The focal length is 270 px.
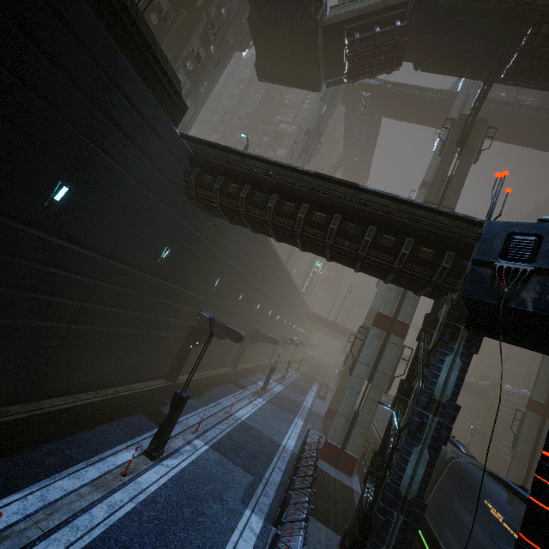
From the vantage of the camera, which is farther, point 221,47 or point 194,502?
point 221,47

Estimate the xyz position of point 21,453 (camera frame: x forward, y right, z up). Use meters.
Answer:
(8.00, -7.36, -5.21)

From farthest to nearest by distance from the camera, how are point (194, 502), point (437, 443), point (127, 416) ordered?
point (127, 416)
point (194, 502)
point (437, 443)

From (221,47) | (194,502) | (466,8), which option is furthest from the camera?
(221,47)

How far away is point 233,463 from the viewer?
492 inches

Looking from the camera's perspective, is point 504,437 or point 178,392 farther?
point 504,437

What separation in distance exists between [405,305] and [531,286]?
1629 centimetres

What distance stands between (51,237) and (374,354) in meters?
18.0

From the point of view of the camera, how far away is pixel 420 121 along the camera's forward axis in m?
39.6

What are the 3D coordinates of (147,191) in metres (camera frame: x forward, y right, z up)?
(11.25, -5.22, 3.39)

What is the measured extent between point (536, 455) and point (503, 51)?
102ft

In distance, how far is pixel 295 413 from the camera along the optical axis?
24.6m

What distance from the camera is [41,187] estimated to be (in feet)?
26.4

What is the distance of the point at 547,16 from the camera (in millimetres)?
16016

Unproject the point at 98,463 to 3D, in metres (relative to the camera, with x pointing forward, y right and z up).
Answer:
(8.92, -5.73, -6.15)

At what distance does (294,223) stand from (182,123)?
70.2 feet

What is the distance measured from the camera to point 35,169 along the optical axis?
7.76 metres

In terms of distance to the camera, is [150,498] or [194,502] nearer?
[150,498]

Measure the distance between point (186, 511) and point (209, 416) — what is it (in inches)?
293

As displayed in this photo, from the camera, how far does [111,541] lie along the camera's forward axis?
22.3 feet

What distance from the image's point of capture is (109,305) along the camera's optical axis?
39.3 feet

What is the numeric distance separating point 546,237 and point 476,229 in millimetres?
6368

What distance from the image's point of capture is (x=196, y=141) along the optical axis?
12.0 m
